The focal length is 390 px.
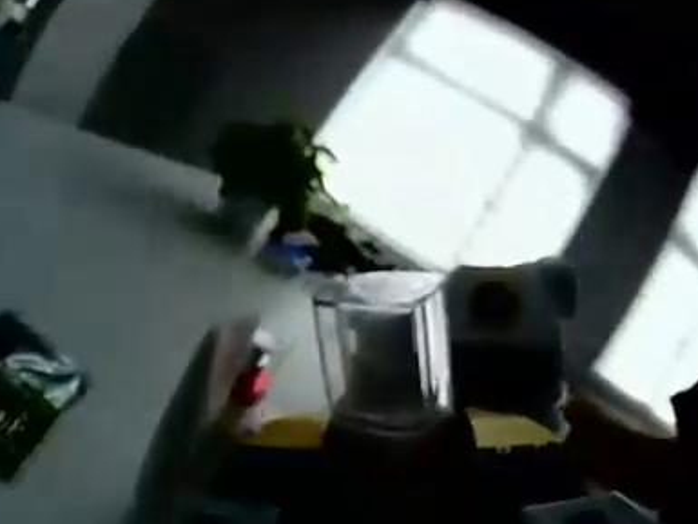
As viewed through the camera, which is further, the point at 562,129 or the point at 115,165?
the point at 562,129

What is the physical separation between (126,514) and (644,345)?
2.774m

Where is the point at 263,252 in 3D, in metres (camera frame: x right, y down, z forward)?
(-0.231, -0.023, 1.030)

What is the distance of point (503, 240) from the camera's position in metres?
2.199

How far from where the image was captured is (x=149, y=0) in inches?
78.41

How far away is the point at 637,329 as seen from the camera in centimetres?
198.0

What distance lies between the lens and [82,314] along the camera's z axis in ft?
1.162

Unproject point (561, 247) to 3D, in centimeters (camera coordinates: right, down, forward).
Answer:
(129.6, -8.1, 211.2)

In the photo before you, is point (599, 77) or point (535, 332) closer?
point (535, 332)

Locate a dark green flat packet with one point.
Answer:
(0, 390)

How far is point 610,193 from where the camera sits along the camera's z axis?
2023 mm

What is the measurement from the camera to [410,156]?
231.6 cm

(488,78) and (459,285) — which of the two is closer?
(459,285)

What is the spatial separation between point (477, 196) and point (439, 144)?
1.331 feet

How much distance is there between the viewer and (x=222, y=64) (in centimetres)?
248.7

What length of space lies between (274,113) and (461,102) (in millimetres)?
1242

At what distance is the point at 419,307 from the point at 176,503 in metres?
0.225

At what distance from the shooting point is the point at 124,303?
43.0 cm
